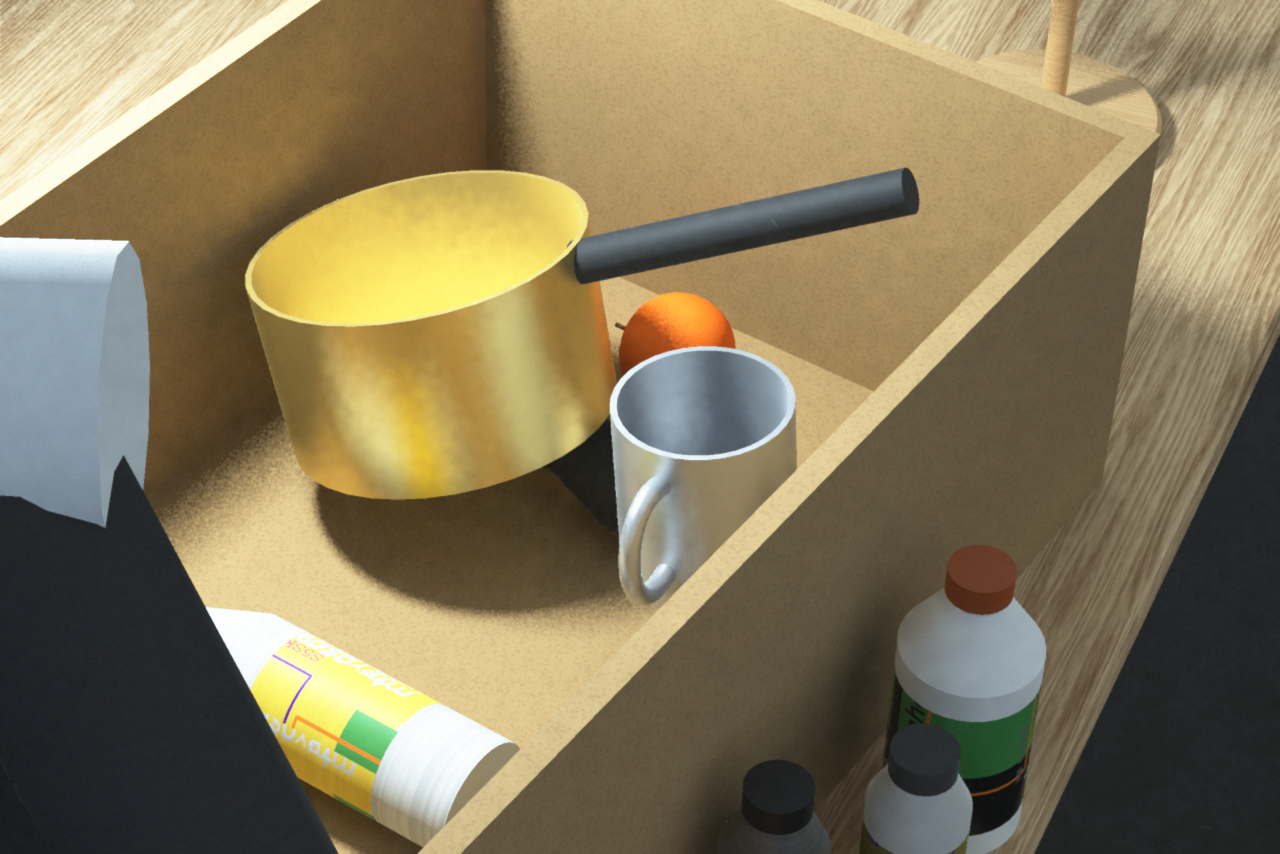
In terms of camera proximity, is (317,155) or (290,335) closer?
(290,335)

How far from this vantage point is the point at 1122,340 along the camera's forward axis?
5.002 feet

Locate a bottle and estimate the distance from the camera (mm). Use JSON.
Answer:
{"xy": [918, 797], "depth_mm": 1299}

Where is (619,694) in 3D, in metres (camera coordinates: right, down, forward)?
(-0.008, 0.102, 1.166)

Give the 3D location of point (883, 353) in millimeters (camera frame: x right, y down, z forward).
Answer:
(128, -39, 1616)

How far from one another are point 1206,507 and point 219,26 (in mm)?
1035

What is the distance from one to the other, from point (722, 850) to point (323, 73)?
0.479 metres

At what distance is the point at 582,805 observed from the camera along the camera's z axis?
3.869ft

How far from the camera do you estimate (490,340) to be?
56.38 inches

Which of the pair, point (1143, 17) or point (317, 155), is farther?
point (1143, 17)

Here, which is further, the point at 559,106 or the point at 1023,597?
the point at 559,106

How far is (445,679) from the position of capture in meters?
1.467

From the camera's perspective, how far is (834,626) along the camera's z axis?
1.338 meters

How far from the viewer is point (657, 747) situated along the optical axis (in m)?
1.220

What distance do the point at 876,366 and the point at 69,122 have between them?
51.6 centimetres

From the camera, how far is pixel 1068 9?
176.2cm

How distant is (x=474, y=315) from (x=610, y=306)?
0.268m

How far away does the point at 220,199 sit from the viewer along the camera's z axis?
1.509 metres
